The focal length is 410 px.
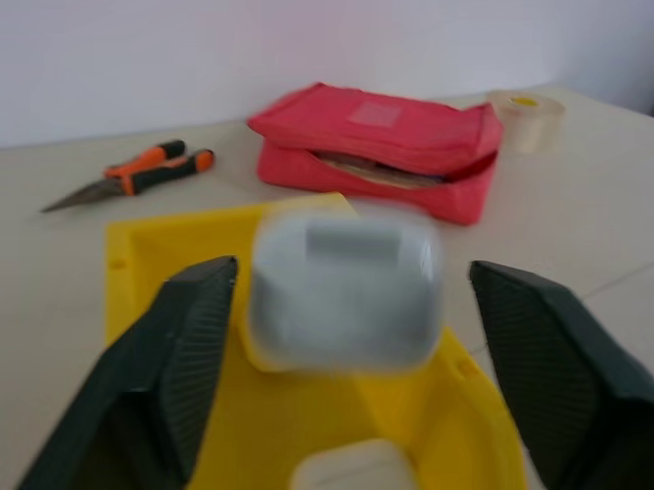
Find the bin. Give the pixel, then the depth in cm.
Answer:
(133, 264), 20.2 cm

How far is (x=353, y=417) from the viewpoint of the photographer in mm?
221

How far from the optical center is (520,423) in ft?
0.25

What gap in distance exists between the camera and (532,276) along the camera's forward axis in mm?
82

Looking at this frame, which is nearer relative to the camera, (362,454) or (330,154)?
(362,454)

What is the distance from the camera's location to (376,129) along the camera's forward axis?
1.317ft

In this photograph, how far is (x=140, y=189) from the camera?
392mm

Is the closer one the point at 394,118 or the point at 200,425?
the point at 200,425

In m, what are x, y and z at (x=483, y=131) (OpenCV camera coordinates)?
(0.145, -0.108, 0.373)

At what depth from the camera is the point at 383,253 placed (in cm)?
9.2

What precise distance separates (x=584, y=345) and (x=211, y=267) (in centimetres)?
7.6

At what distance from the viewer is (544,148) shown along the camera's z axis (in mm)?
552

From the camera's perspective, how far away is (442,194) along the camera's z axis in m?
0.37

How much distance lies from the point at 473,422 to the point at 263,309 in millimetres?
83

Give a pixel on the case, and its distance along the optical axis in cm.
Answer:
[342, 285], 9.3 cm

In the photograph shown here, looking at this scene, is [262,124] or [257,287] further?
[262,124]

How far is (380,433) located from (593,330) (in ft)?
0.57

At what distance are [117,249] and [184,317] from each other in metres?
0.15

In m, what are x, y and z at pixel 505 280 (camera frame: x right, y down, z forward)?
(0.037, 0.007, 0.083)
